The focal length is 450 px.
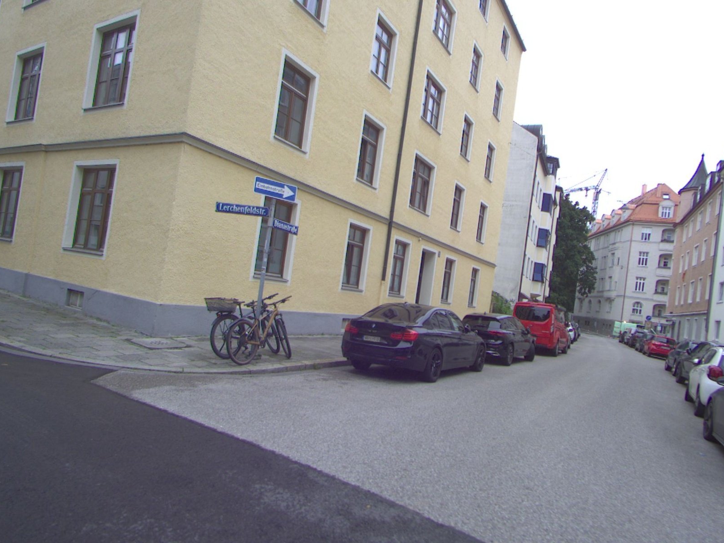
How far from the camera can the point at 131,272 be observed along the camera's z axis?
31.8 feet

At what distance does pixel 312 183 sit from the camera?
40.4 ft

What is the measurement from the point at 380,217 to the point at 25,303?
981cm

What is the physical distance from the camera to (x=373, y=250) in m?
15.1

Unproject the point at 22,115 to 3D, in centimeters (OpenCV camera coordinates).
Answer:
(-997, -443, 1399)

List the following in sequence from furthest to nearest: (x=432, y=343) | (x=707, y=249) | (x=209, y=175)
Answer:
(x=707, y=249) → (x=209, y=175) → (x=432, y=343)

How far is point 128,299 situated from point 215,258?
1.87 m

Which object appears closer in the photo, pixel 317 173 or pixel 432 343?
pixel 432 343

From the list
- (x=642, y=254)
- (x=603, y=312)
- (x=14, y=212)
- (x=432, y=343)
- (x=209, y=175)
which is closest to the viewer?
(x=432, y=343)

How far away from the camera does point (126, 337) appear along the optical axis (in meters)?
8.64

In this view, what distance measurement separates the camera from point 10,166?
13.4 metres

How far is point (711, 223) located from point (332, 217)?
3923cm

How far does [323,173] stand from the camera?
1267 centimetres

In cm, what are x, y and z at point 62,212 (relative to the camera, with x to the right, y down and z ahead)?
(-736, -139, 1158)

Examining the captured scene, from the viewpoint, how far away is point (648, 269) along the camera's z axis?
6808cm

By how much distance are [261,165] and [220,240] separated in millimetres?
2052

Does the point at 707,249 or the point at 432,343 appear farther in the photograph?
the point at 707,249

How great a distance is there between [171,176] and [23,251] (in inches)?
247

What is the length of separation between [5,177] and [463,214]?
55.9 feet

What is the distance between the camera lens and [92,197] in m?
11.2

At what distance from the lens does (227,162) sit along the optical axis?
1002cm

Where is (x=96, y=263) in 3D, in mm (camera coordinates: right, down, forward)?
(-5984, -176, 10529)

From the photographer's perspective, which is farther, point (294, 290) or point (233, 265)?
point (294, 290)
